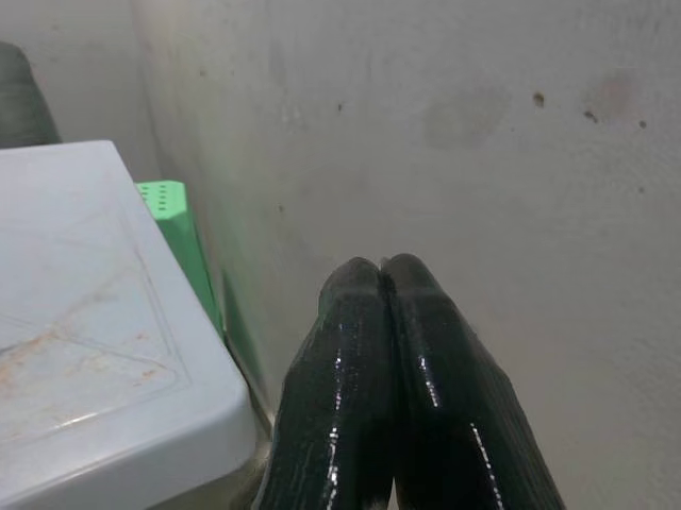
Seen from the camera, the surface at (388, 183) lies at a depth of 416 mm.
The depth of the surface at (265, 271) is 833 mm.
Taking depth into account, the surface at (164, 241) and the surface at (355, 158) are 214 mm apart.
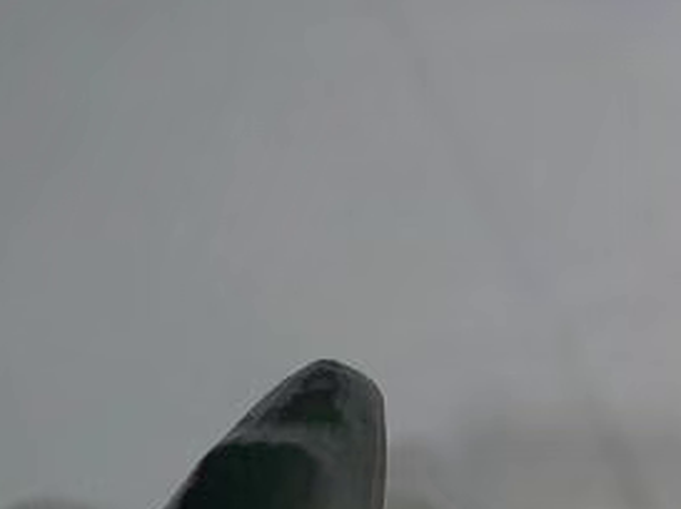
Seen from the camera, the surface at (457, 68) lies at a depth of 286 mm.
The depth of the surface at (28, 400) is 183 mm.
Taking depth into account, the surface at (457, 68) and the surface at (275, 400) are 206 mm apart.
